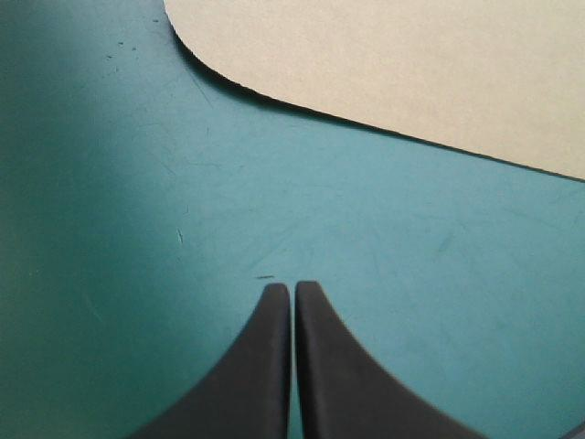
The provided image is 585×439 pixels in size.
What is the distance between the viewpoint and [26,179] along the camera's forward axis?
9.98 inches

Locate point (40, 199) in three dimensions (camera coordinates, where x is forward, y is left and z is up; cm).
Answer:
(24.9, 13.5, -0.2)

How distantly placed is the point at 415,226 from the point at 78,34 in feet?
0.829

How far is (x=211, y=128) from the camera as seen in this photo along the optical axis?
0.919 feet

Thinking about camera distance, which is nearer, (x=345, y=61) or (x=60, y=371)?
(x=60, y=371)

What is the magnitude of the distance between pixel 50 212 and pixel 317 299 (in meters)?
0.196

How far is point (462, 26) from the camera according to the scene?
0.329m

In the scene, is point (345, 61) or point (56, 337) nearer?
point (56, 337)

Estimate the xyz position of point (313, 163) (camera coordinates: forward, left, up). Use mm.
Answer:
(274, -15, 21)

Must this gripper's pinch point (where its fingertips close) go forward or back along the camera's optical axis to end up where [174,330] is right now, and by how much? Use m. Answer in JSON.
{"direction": "forward", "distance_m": 0.103}

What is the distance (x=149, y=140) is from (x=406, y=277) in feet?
0.555

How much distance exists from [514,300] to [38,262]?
24.8 centimetres

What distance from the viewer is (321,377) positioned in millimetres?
74

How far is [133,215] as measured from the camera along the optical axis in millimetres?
249

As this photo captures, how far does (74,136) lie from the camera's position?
0.269 metres

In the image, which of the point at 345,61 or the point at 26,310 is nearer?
the point at 26,310

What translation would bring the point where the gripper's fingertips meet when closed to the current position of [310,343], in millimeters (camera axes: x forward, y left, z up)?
(-34, -2, 4)

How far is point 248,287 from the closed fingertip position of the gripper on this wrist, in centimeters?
12.0

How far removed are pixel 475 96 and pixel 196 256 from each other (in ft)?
0.686

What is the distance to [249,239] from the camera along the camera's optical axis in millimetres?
249

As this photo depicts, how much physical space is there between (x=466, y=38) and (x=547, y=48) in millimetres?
58

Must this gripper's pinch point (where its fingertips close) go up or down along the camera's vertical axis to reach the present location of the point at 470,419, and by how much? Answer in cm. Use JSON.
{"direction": "down", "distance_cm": 7.3}

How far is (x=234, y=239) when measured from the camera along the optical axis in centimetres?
24.8

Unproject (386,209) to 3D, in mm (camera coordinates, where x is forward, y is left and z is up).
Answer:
(263, -56, -7)

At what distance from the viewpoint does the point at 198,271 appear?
9.40 inches
